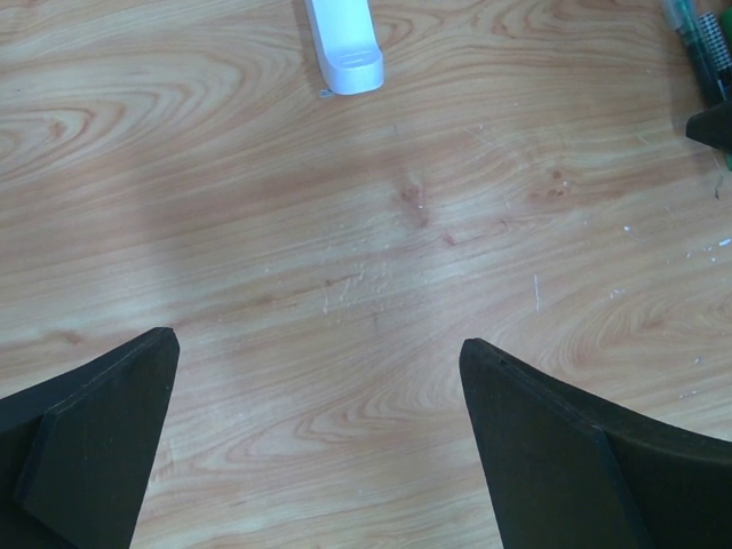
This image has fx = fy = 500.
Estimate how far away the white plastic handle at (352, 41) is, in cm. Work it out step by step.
Actual span ≈ 3.1 cm
Edge pixels: (317, 50), (374, 36)
Apparent span = √((374 − 317)² + (50 − 36)²) = 59 px
Distance = focal length × actual span ÷ apparent span = 500 × 3.1 ÷ 59 = 26.3 cm
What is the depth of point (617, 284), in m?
0.311
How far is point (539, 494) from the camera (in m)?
0.094
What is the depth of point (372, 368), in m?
0.298
